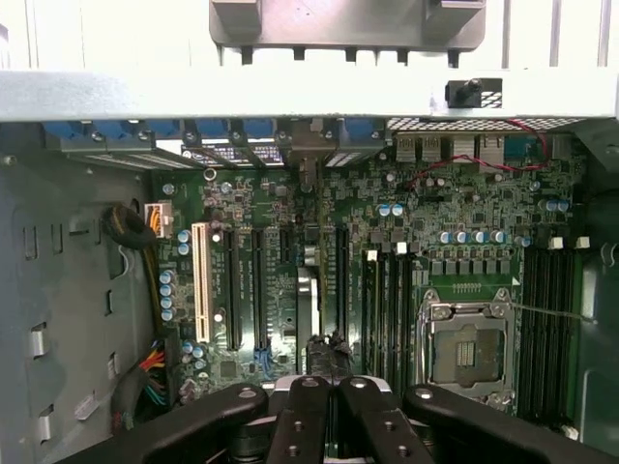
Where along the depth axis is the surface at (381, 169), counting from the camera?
27.7 cm

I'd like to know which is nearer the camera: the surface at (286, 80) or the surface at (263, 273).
the surface at (286, 80)

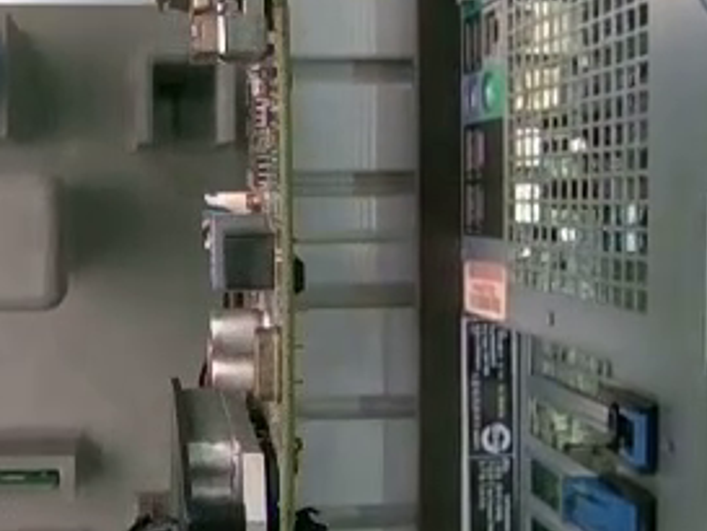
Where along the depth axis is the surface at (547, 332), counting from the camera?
28.6 cm

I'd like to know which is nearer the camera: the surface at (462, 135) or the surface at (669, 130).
the surface at (669, 130)

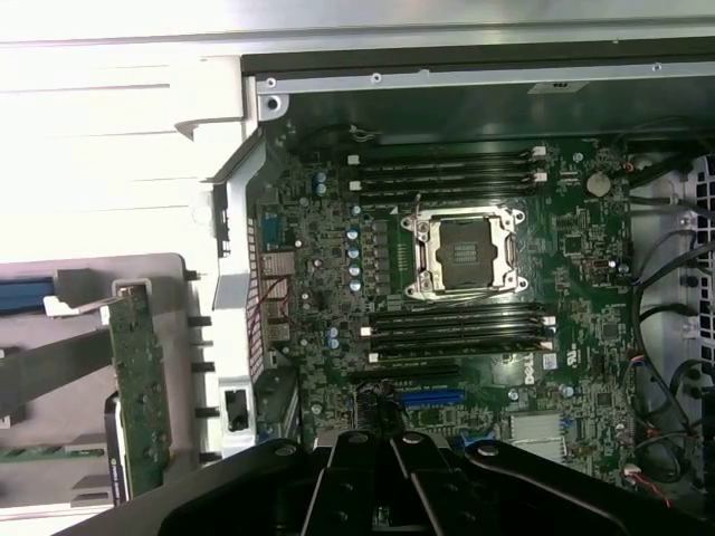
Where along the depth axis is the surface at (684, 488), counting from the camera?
36.2 cm

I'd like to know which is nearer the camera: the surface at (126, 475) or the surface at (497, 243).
the surface at (126, 475)

